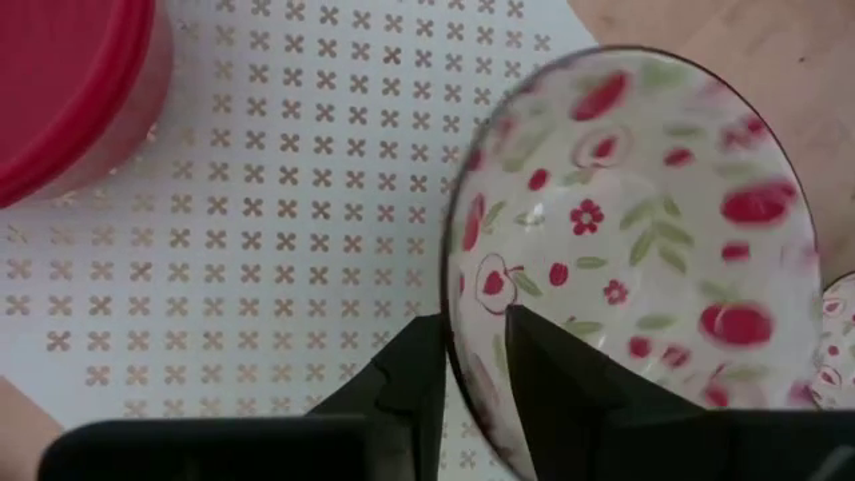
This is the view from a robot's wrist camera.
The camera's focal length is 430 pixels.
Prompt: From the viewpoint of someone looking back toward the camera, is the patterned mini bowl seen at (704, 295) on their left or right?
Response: left

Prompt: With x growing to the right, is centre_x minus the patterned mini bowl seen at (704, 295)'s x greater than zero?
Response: no

